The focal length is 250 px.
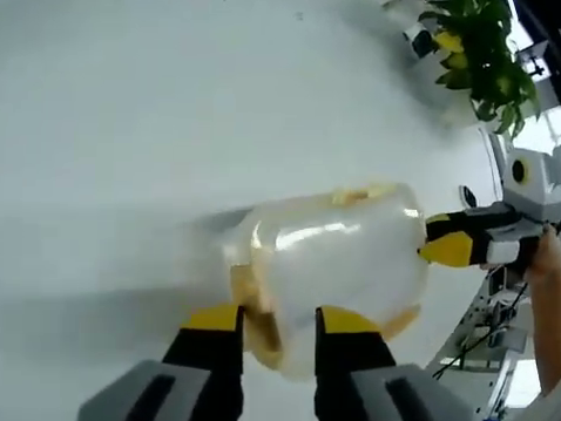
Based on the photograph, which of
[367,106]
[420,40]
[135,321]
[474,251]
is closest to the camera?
[135,321]

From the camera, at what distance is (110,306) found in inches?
5.15

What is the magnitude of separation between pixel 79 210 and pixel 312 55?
31.4cm

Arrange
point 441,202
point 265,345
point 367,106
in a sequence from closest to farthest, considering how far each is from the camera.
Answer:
point 265,345 < point 367,106 < point 441,202

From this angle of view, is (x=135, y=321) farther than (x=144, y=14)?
No

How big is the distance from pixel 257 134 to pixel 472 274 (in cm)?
62.4

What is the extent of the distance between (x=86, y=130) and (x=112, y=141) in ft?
0.082

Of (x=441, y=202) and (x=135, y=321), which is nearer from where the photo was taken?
(x=135, y=321)

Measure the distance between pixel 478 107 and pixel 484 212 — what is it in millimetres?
379

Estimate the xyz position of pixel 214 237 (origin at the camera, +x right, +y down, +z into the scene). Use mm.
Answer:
(-50, 21, 180)

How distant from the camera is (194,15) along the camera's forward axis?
197mm

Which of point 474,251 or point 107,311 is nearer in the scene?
point 107,311

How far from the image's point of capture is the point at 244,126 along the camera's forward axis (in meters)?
0.209

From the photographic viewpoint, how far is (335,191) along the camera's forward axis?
0.829 ft

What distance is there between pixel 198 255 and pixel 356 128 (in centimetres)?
24.1

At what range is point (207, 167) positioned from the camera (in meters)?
0.186

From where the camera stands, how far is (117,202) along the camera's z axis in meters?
0.146

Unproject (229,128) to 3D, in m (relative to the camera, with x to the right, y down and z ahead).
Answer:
(-0.044, -0.070, 0.201)

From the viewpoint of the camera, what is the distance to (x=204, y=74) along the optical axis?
19.5 cm

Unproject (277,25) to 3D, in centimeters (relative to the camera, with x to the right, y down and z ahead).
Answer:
(-0.4, -24.2, 25.8)

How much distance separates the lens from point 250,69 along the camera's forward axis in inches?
8.78

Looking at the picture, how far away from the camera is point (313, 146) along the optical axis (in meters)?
0.248

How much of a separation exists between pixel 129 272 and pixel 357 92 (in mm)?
347
